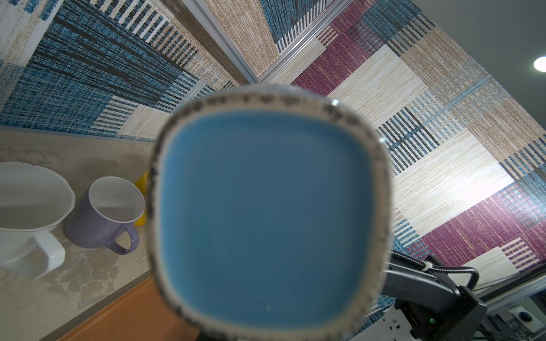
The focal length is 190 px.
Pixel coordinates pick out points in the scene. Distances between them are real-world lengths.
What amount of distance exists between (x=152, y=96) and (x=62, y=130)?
0.674ft

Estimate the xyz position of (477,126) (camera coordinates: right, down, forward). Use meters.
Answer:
(0.679, -0.112, 0.600)

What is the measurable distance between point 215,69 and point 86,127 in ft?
1.206

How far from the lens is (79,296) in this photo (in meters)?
0.278

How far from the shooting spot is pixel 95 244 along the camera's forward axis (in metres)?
0.318

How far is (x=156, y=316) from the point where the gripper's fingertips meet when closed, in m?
0.366

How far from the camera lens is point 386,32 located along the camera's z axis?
66.7 cm

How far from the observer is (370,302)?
0.251ft

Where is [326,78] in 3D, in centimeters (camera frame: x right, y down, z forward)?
(24.3, -30.7, 72.6)

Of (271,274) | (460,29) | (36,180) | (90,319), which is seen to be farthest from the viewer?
(460,29)

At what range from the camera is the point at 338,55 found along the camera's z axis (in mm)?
713

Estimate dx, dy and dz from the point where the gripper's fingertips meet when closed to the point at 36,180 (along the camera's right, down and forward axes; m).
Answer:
(-0.279, -0.032, 0.142)

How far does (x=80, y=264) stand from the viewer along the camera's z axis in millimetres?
300

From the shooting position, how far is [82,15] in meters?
0.308

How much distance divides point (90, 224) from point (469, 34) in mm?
1070

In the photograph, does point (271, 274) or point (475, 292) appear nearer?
point (271, 274)

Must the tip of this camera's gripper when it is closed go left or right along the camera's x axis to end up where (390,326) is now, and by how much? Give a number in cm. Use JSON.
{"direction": "right", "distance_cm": 25.3}

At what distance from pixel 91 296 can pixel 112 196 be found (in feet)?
0.494

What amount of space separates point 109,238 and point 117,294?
0.086 meters

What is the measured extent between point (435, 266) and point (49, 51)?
0.776m

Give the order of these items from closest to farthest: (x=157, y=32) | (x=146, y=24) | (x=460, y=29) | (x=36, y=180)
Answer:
(x=36, y=180) < (x=146, y=24) < (x=157, y=32) < (x=460, y=29)

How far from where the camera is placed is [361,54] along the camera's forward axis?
0.691 m

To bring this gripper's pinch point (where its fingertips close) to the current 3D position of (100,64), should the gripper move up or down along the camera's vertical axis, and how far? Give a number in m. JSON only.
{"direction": "up", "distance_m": 0.239}

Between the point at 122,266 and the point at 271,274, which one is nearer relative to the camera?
the point at 271,274

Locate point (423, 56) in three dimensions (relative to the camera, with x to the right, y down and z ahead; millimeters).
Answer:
(541, -338, 637)

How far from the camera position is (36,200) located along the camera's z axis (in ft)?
0.804

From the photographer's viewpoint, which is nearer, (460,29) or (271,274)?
(271,274)
